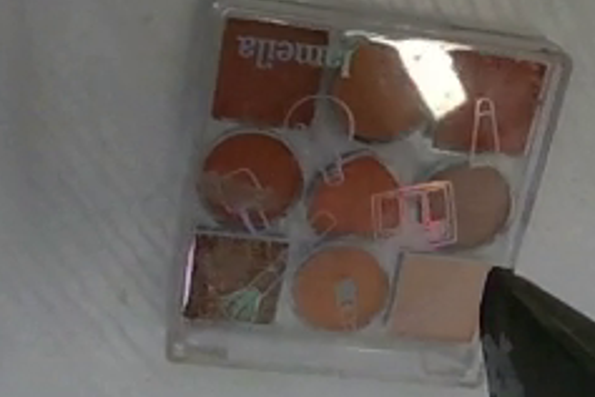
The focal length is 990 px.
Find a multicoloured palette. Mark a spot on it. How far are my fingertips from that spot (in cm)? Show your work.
Where the fingertips would meet: at (217, 295), depth ≈ 14.9 cm
Multicoloured palette: at (367, 164), depth ≈ 18.5 cm
Forward = object depth - fingertip depth = 18.5 - 14.9 = 3.6 cm
Right of the fingertips ≈ 2.7 cm
Down from the fingertips ≈ -2.0 cm
Straight-line distance = √(forward² + right² + down²) = √(3.6² + 2.7² + (-2.0)²) = 4.9 cm
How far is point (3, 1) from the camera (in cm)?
17.1
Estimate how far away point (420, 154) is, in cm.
18.5
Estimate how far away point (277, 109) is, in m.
0.179
